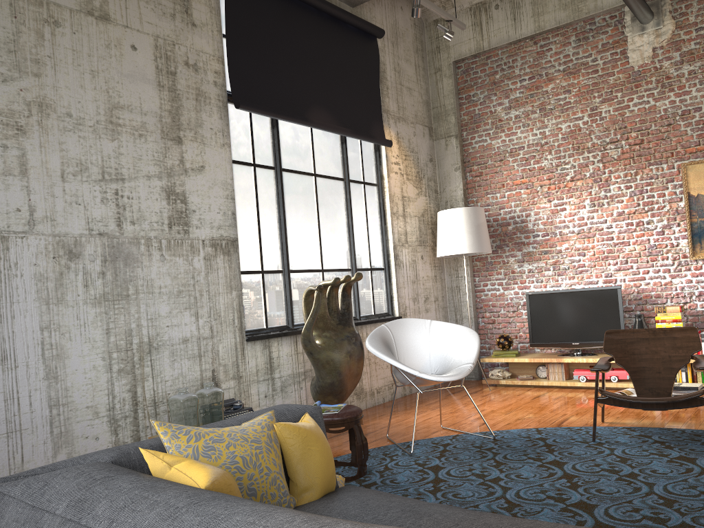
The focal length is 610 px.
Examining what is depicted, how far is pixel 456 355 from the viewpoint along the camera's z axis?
526 cm

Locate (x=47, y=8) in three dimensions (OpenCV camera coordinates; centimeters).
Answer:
(-214, -193, 427)

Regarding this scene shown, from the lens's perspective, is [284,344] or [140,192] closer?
[140,192]

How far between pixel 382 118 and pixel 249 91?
2.20 meters

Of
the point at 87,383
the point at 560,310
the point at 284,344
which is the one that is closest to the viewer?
the point at 87,383

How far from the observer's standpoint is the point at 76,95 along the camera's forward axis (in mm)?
4396

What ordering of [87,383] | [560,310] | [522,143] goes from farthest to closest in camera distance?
[522,143]
[560,310]
[87,383]

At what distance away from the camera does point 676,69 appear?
6.75 m

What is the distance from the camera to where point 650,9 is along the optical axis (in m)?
6.65

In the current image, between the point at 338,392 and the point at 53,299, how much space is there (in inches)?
100

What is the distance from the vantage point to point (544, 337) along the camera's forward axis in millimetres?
7402

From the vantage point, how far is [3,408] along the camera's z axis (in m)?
3.85

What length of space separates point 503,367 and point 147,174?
530 centimetres

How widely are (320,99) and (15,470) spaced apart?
14.9 feet

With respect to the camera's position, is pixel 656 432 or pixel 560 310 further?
pixel 560 310

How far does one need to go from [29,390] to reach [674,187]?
660 centimetres

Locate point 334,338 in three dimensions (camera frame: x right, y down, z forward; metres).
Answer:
(-0.16, 0.50, 5.60)

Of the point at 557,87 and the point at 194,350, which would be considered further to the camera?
the point at 557,87

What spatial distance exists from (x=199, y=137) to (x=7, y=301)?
2.12 metres

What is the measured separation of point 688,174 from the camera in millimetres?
6682

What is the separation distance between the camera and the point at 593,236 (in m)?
7.34

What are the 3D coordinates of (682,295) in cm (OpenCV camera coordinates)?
(368, 13, 678)

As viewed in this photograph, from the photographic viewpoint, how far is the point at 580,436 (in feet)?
16.0
